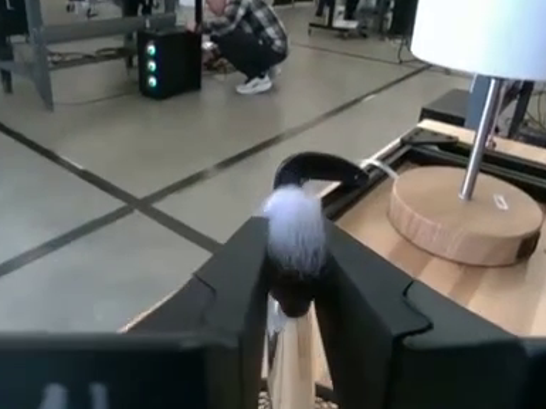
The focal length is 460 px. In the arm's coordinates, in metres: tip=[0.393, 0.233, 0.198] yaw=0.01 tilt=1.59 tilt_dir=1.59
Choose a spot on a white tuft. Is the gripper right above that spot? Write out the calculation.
White tuft: at (295, 233)
Where the gripper would land: (298, 244)
Error right in the image: about -0.002 m
Error up in the image: about -0.010 m, after correcting for the viewing angle (in raw pixels, the point is above the landing spot)
Image right, in the arm's axes = (cos(yaw), sin(yaw)) = (cos(0.01), sin(0.01)) = (1.000, 0.010)
Image up, in the arm's axes = (-sin(yaw), cos(yaw)) = (-0.010, 1.000)
Move = error right * image right + error up * image up = -0.002 * (1.000, 0.010) + (-0.010) * (-0.010, 1.000) = (-0.002, -0.010) m
Target = tip + move = (0.393, 0.233) + (-0.002, -0.010) = (0.391, 0.223) m
Length of the move = sqrt((-0.002)^2 + (-0.010)^2) = 0.010 m
Lined up (within 0.02 m)? 0.010 < 0.02, so yes
